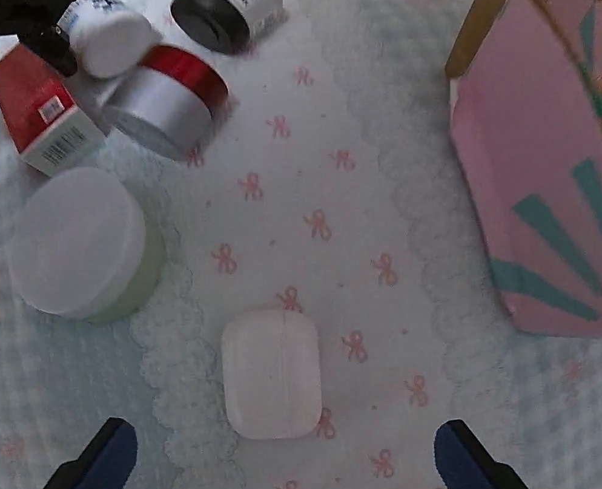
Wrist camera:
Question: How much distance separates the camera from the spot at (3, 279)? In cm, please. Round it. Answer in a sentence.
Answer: The distance between the lens and the spot at (3, 279) is 17 cm.

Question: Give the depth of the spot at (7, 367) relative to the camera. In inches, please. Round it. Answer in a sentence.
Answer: The distance between the lens and the spot at (7, 367) is 6 in.

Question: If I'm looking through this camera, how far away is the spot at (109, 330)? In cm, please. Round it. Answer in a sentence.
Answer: The distance between the lens and the spot at (109, 330) is 17 cm.

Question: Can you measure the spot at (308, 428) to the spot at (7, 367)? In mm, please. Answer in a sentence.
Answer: The spot at (7, 367) lies at a distance from the spot at (308, 428) of about 177 mm.

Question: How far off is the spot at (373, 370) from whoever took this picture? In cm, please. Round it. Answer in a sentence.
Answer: The spot at (373, 370) sits 17 cm from the camera.

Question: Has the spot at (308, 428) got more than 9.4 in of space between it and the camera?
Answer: No.

